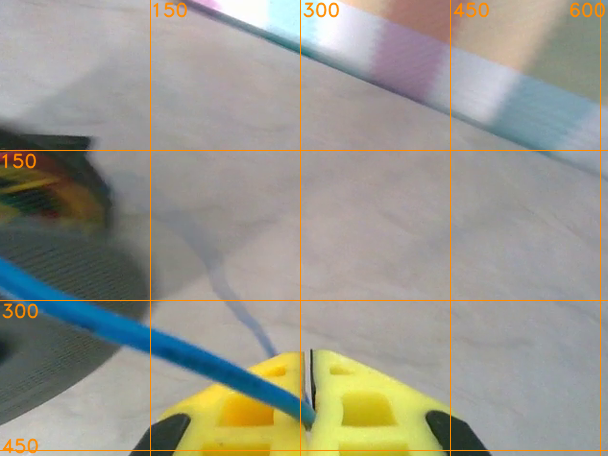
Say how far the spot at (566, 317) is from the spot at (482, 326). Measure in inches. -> 3.6
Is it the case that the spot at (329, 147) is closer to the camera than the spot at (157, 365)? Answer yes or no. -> no
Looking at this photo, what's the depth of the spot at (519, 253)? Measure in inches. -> 16.3
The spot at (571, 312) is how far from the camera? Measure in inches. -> 15.2
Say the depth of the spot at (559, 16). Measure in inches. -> 14.7
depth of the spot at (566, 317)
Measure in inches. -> 15.1
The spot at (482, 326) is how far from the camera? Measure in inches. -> 14.7
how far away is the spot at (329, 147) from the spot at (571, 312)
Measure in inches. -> 12.5
